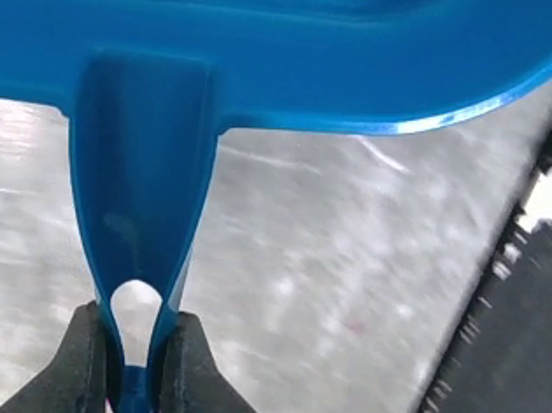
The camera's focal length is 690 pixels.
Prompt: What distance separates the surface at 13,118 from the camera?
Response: Close to 0.152 m.

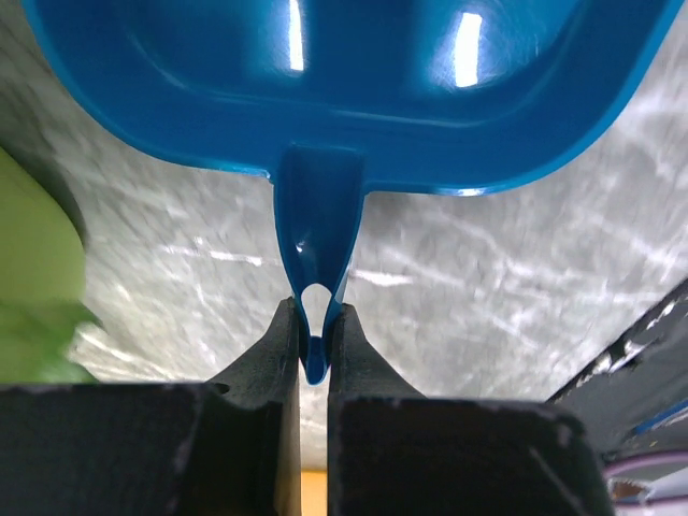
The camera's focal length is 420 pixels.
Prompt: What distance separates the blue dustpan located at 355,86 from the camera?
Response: Close to 0.107 m.

